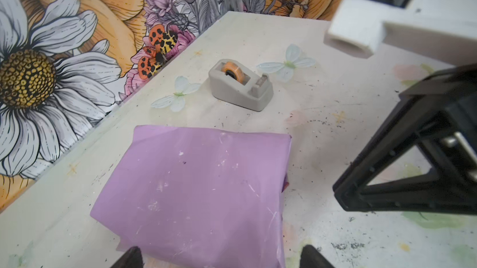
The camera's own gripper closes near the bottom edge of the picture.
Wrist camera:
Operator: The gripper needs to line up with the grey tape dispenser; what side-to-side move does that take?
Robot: 3.8 centimetres to the right
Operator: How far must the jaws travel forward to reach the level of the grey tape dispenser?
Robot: 29.1 centimetres
